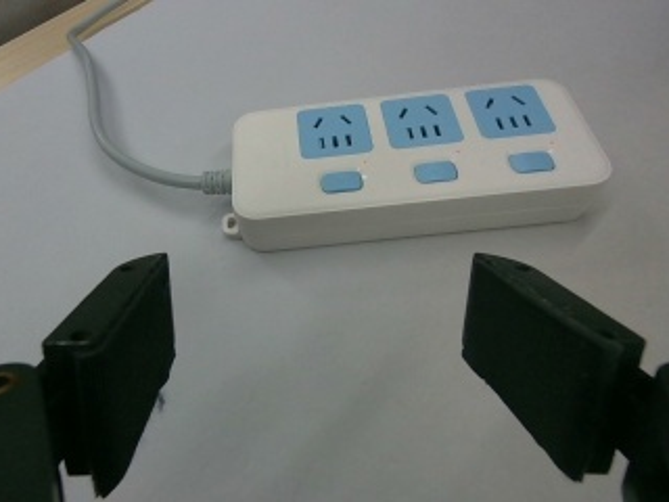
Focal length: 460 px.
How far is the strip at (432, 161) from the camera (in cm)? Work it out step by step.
Physical size ≈ 16.8 cm
Endpoints: (232, 182), (598, 145)
Apparent size = sqrt((598 - 232)^2 + (182 - 145)^2) = 368 px
Depth = focal length * physical size / apparent size = 460 * 16.8 / 368 = 21.0 cm
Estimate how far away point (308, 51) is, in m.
0.312
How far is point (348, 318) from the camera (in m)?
0.202
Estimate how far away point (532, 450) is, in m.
0.166
